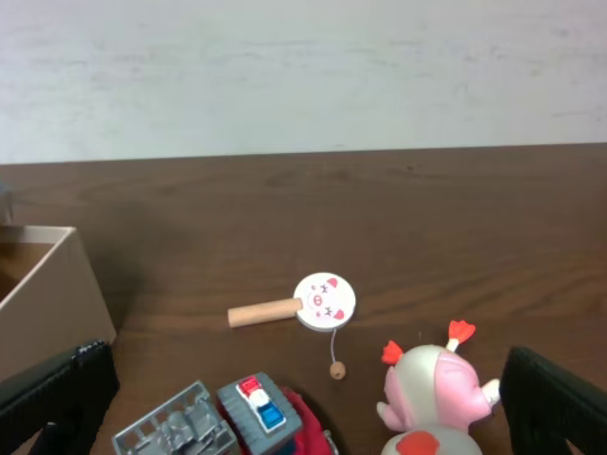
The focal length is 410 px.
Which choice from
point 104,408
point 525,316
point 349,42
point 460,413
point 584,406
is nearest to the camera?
point 584,406

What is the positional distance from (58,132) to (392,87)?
47.6 cm

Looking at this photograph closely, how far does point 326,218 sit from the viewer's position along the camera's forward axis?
1.524 ft

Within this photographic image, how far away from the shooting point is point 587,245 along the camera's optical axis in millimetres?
413

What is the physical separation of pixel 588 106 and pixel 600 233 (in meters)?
0.28

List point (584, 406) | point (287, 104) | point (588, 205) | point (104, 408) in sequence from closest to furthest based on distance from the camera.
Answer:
point (584, 406)
point (104, 408)
point (588, 205)
point (287, 104)

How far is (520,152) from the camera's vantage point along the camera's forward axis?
0.61 metres

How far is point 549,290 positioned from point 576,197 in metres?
0.20

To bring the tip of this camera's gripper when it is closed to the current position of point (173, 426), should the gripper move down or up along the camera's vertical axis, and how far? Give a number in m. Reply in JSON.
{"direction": "down", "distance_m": 0.049}

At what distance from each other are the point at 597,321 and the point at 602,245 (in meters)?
0.12

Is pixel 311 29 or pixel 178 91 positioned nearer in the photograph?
pixel 311 29

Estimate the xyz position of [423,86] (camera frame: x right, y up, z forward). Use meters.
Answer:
(0.167, 0.198, 0.573)

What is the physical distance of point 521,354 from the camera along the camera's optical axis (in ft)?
0.29

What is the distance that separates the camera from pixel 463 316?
0.33 metres

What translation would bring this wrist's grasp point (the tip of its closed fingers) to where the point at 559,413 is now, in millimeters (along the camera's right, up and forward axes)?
(47, 1, -21)

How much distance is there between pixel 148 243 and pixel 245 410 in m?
0.28

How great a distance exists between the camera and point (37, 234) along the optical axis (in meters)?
0.26

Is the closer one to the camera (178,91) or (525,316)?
(525,316)

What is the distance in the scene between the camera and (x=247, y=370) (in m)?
0.29

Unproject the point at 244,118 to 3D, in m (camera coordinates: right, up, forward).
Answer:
(-0.084, 0.156, 0.583)

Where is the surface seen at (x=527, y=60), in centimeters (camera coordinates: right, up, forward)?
(30.9, 23.1, 56.0)

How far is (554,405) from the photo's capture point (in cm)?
7.5

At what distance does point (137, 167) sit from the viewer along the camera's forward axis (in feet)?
1.91

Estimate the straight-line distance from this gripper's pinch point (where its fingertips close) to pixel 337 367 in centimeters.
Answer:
20.1

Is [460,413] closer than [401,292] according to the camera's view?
Yes

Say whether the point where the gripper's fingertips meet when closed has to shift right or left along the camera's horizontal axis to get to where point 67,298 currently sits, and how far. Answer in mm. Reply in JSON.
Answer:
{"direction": "left", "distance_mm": 149}

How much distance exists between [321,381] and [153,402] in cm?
11.4
